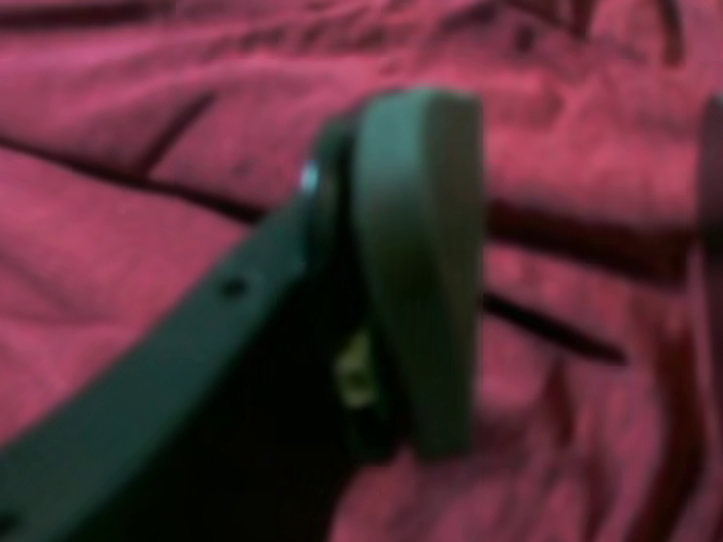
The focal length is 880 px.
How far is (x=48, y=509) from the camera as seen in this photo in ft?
0.21

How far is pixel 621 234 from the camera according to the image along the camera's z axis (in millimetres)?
138

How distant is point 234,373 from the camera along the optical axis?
0.08 m

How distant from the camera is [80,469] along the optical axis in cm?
6.8
